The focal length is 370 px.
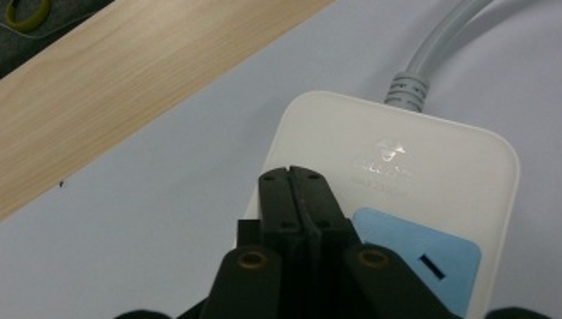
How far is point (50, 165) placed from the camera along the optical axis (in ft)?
0.633

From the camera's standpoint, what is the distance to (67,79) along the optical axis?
20.9 cm

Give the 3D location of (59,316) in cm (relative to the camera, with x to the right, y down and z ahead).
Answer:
(-9.2, 6.5, 14.5)

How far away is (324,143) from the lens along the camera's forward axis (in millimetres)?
118

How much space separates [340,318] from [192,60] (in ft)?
0.527

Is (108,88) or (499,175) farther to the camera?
(108,88)

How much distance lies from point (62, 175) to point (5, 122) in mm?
57

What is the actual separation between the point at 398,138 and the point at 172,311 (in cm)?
10.4

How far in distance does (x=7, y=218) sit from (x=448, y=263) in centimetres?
18.3

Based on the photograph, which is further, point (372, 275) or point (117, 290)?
point (117, 290)

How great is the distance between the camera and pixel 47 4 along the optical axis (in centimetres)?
112.6

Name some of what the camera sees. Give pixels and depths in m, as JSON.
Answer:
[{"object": "white power strip", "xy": [442, 168], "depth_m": 0.110}]

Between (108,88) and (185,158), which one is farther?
(108,88)

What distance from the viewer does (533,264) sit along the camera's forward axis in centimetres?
12.7

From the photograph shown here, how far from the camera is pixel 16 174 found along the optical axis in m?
0.195

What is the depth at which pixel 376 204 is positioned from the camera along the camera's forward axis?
11.0 centimetres

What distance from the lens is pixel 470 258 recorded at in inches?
4.00

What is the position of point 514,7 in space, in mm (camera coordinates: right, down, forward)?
(93, -60, 156)
